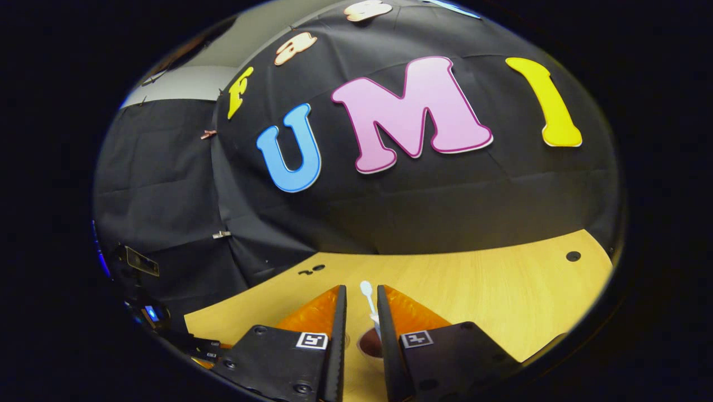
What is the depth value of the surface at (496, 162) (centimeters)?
Roughly 30.6 cm from the viewpoint.
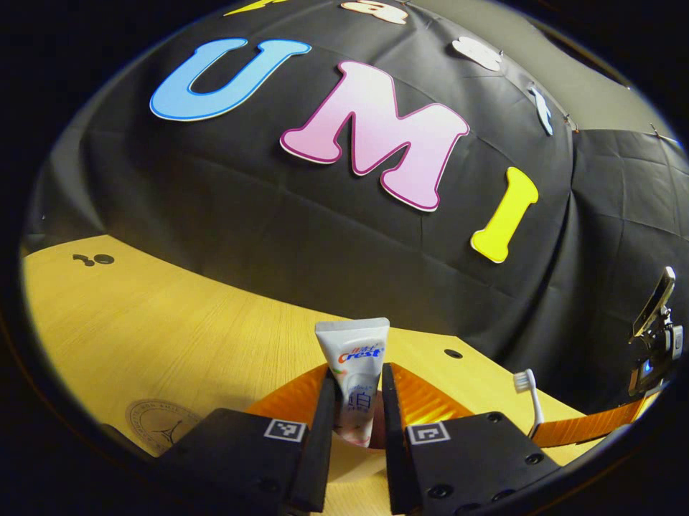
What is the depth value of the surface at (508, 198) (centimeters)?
Roughly 49.0 cm from the viewpoint.
